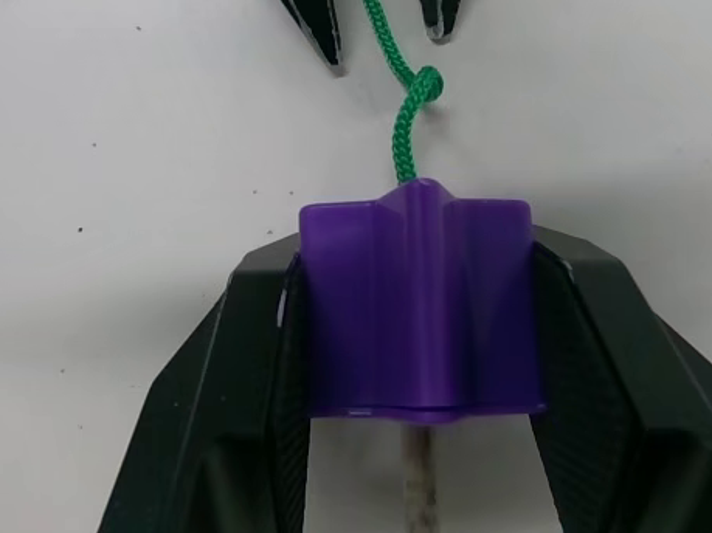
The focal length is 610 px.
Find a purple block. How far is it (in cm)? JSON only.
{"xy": [418, 273], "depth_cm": 7.5}
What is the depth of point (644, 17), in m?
0.109
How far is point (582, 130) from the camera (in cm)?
10.5
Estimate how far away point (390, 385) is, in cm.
7.5
